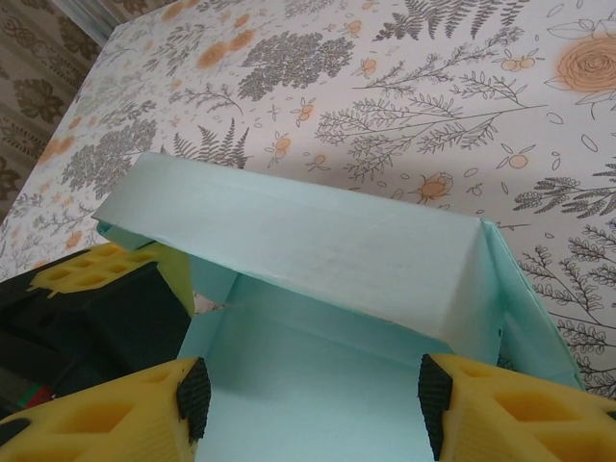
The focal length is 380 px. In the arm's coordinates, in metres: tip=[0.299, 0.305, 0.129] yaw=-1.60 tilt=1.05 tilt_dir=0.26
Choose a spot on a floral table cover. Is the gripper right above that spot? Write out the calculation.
Floral table cover: at (463, 106)
Going straight down, the gripper lands at: (420, 410)
Error right in the image ≈ 0.059 m
Error up in the image ≈ 0.179 m
Image right, in the arm's axes = (cos(yaw), sin(yaw)) = (cos(-1.60), sin(-1.60)) = (-0.029, -1.000)
Image up, in the arm's axes = (-sin(yaw), cos(yaw)) = (1.000, -0.029)
Move = error right * image right + error up * image up = 0.059 * (-0.029, -1.000) + 0.179 * (1.000, -0.029) = (0.177, -0.064) m
Goal = tip + move = (0.299, 0.305) + (0.177, -0.064) = (0.476, 0.241) m
Distance to move = sqrt(0.177^2 + (-0.064)^2) = 0.188 m
Lined up (within 0.02 m)? 0.188 >= 0.02, so no
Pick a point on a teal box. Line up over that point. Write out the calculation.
Teal box: at (339, 284)
Going straight down, the gripper lands at: (420, 410)
Error right in the image ≈ 0.003 m
Error up in the image ≈ 0.028 m
Image right, in the arm's axes = (cos(yaw), sin(yaw)) = (cos(-1.60), sin(-1.60)) = (-0.029, -1.000)
Image up, in the arm's axes = (-sin(yaw), cos(yaw)) = (1.000, -0.029)
Move = error right * image right + error up * image up = 0.003 * (-0.029, -1.000) + 0.028 * (1.000, -0.029) = (0.028, -0.004) m
Goal = tip + move = (0.299, 0.305) + (0.028, -0.004) = (0.327, 0.301) m
Distance to move = sqrt(0.028^2 + (-0.004)^2) = 0.028 m
Lined up already (within 0.02 m)? 0.028 >= 0.02, so no
